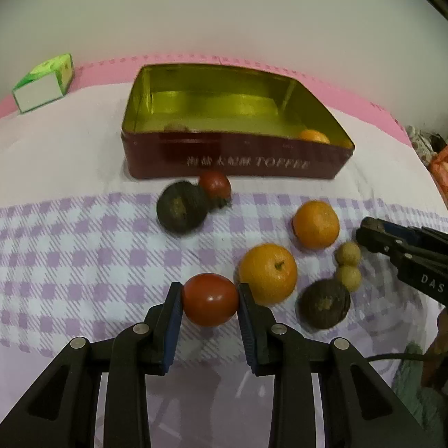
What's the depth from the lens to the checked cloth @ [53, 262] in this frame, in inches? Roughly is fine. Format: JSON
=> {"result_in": 5}
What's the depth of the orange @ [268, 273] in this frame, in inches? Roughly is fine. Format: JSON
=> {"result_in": 5}
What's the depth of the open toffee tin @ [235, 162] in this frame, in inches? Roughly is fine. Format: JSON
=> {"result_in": 7}
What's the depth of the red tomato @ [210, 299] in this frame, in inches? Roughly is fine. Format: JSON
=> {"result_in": 4}
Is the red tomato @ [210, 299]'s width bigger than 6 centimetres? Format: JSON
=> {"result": false}
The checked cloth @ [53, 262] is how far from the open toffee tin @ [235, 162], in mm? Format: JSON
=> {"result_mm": 177}
